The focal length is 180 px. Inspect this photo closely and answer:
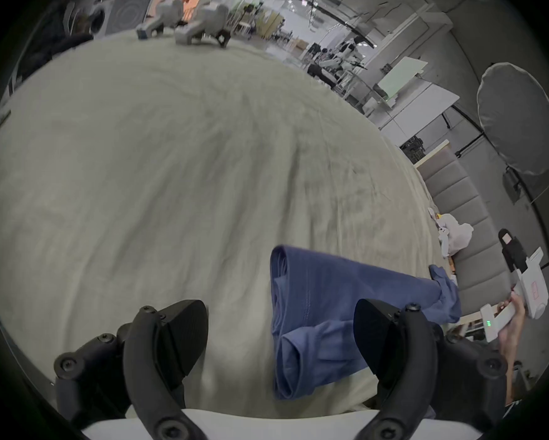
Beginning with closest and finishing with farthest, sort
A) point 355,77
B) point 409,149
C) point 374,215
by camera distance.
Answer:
point 374,215 → point 355,77 → point 409,149

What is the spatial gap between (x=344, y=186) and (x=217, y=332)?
26.4 centimetres

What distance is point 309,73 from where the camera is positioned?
2849 millimetres

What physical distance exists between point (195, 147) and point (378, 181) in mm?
411

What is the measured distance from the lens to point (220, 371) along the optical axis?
0.088 meters

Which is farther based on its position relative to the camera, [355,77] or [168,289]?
[355,77]

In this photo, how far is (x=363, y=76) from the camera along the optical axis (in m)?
3.455

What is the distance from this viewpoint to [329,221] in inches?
8.18

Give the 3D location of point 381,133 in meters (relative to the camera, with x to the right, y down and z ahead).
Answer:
(0.658, -0.541, 0.879)

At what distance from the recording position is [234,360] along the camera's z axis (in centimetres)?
9.6

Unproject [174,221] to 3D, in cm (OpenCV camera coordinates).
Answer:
(-7.6, 0.1, 12.1)

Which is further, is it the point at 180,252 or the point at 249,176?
the point at 249,176

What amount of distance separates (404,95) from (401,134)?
4.131 ft

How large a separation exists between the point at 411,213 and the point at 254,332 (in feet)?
1.912

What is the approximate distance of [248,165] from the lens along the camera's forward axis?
18.5 centimetres

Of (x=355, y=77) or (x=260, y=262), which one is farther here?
(x=355, y=77)

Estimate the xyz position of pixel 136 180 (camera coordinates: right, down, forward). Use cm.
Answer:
(-11.5, -3.2, 11.7)

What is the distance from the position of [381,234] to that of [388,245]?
0.081ft

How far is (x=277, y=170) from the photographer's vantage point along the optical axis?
20.4 cm

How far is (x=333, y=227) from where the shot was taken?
208mm

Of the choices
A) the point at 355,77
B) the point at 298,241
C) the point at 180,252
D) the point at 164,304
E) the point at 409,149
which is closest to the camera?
the point at 164,304

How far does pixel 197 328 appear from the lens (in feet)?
0.270
